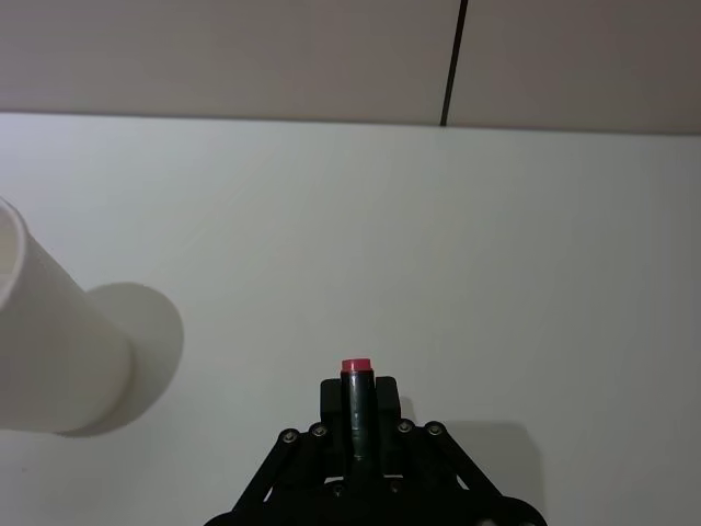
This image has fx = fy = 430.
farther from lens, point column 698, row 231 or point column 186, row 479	point column 698, row 231
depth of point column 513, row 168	12.5 in
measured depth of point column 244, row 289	10.9 in
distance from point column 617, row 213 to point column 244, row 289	10.1 in
